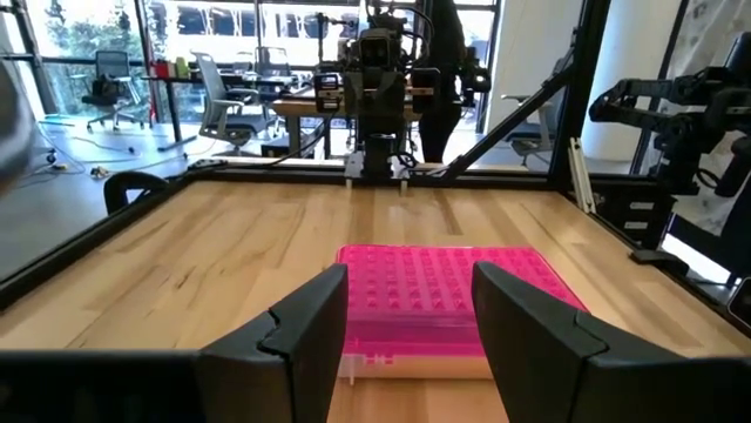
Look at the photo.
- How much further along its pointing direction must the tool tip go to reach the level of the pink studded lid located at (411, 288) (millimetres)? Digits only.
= 173
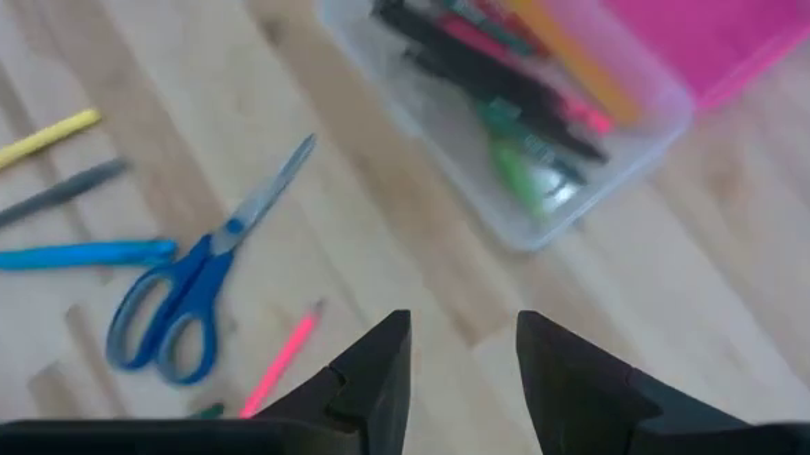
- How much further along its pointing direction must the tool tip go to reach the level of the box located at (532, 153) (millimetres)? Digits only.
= 194
